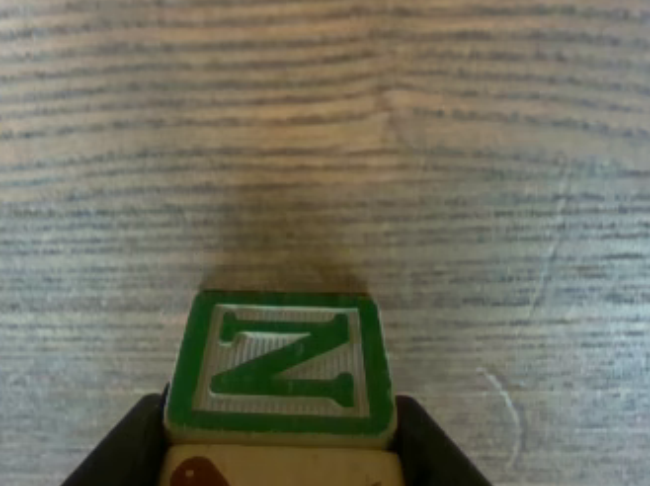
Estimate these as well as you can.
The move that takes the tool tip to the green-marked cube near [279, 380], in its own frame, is 0.0 inches to the right, 0.5 inches up and 0.2 inches back.
